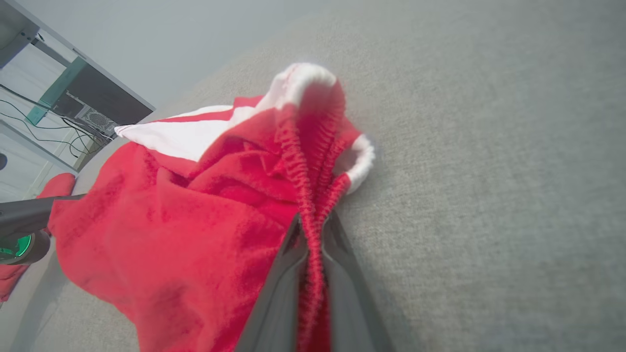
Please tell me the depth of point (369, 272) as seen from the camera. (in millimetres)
90
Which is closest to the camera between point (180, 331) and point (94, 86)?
point (180, 331)
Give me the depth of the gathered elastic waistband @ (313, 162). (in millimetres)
95
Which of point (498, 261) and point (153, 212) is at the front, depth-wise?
point (498, 261)
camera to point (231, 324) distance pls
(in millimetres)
89
